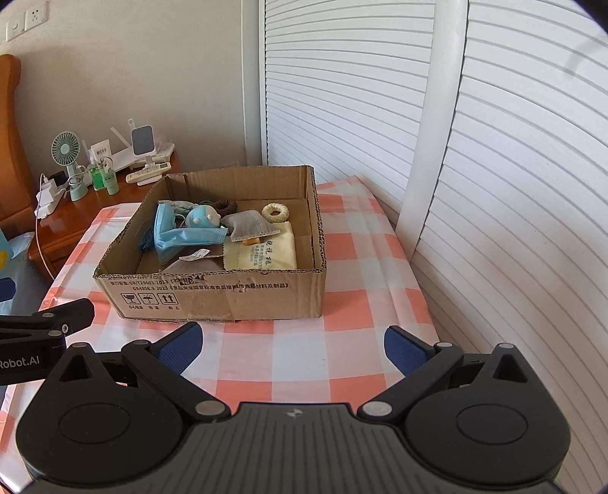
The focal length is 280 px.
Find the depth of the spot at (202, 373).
26.5 centimeters

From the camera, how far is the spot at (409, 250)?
43.5 centimeters

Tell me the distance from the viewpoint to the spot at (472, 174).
28.7 centimeters

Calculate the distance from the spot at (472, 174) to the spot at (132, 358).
36.8 centimeters

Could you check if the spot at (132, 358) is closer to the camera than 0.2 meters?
Yes

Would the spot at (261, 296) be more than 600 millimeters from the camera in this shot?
No

